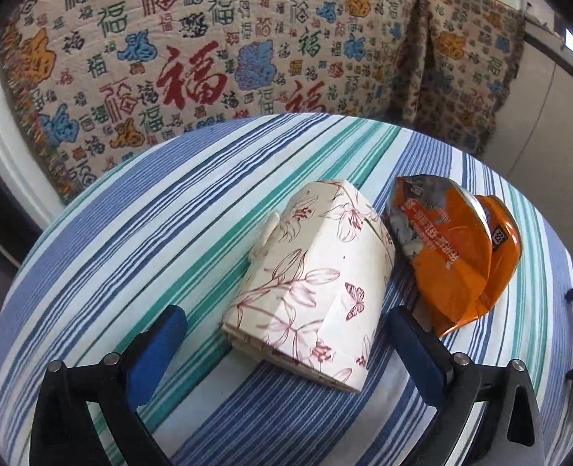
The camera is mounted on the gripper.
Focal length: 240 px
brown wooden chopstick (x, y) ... brown wooden chopstick not visible
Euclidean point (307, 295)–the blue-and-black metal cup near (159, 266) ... blue-and-black metal cup not visible
